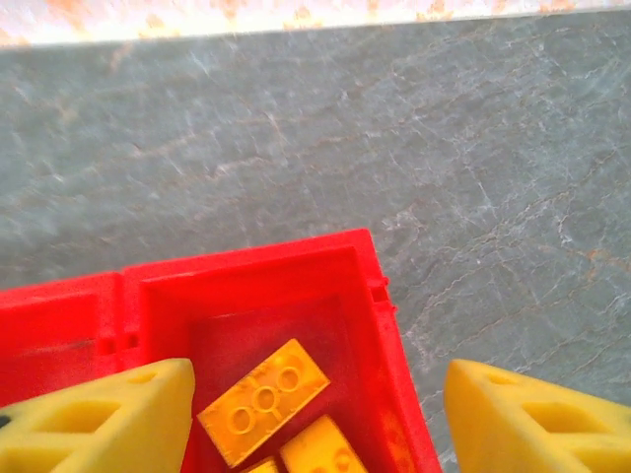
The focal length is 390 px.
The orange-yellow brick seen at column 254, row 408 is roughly 3.1 cm across.
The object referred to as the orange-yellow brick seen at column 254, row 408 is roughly 6.3 cm long.
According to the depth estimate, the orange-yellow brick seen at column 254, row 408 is 19.9 cm from the camera.
